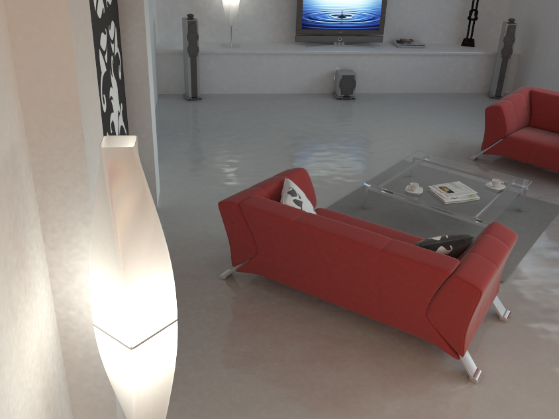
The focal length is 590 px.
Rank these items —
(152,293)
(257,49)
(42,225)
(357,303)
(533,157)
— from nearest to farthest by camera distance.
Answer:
(152,293)
(42,225)
(357,303)
(533,157)
(257,49)

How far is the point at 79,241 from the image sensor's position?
7.58 ft

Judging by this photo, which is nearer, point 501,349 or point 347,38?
point 501,349

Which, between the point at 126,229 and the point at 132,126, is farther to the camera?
the point at 132,126

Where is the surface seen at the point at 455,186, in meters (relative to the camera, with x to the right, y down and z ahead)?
(1.56, -0.20, 5.20)

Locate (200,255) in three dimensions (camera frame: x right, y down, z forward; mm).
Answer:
(-626, 366, 4655)

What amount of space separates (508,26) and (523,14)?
0.62m

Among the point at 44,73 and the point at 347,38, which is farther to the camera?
the point at 347,38

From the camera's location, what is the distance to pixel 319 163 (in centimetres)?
644

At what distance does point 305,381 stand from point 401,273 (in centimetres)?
84

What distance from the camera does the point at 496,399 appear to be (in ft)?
11.1

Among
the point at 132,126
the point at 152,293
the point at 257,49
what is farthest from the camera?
the point at 257,49

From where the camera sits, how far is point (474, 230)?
5161mm

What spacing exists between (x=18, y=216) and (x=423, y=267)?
2.14m

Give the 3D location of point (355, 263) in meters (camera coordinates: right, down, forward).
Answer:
(0.46, 0.33, 3.54)

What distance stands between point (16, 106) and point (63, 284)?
77cm

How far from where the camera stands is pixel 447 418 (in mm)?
3244

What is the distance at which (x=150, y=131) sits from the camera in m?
5.03

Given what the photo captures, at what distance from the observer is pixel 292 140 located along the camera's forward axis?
23.1 feet

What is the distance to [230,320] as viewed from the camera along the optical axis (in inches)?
155

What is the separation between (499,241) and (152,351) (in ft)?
7.73

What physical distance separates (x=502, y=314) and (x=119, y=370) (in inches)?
110

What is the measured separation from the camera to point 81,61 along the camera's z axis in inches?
82.7
